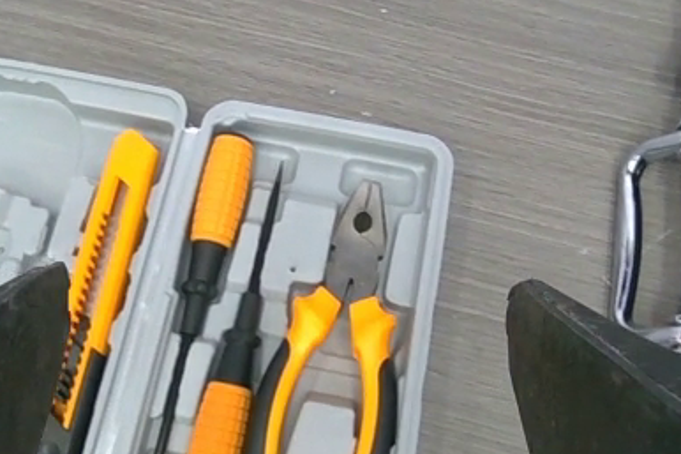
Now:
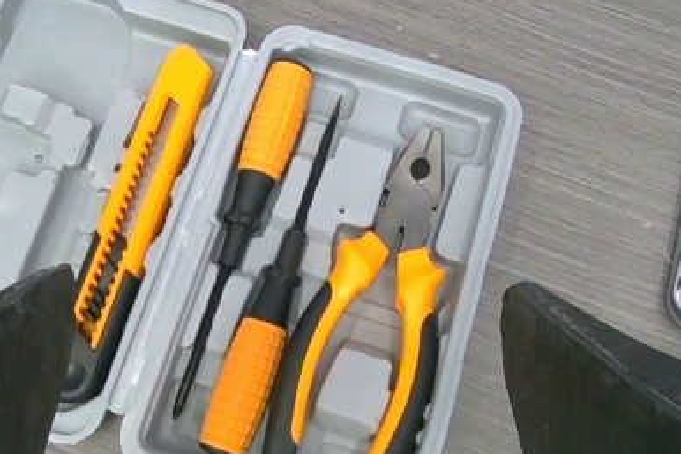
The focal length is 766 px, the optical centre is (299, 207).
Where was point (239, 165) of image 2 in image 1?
[191, 236]
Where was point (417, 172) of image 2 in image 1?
[360, 225]
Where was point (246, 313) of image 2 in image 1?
[210, 378]
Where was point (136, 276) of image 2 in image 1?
[102, 354]
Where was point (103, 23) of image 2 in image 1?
[52, 116]
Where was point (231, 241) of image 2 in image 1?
[190, 310]
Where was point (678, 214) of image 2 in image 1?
[611, 238]
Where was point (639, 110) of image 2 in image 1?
[564, 144]
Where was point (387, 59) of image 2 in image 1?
[321, 122]
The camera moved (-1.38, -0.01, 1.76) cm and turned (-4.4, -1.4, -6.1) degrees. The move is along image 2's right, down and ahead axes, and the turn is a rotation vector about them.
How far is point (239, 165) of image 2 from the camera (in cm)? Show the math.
In image 1: (191, 236)
Lens distortion: small
With the camera's turn undone = (191, 236) rotated by (4.4, 1.4, 6.1) degrees = (211, 167)
Shift in x = 211 - 239 = -28 px
Pixels from centre = 211 - 299 = -88 px
Depth = (focal length * move right - pixels from centre * move ahead) / shift = (766 * (-1.38) - (-88) * 1.76) / (-28) = (-1057.08 - (-154.88)) / (-28) = -902.2 / (-28) = 32.2 cm
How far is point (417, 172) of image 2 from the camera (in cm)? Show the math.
In image 1: (360, 225)
Lens distortion: small
With the camera's turn undone = (360, 225) rotated by (4.4, 1.4, 6.1) degrees = (380, 174)
Shift in x = 380 - 417 = -37 px
Pixels from centre = 380 - 299 = 81 px
Depth = (focal length * move right - pixels from centre * move ahead) / shift = (766 * (-1.38) - 81 * 1.76) / (-37) = (-1057.08 - 142.56) / (-37) = -1199.64 / (-37) = 32.4 cm
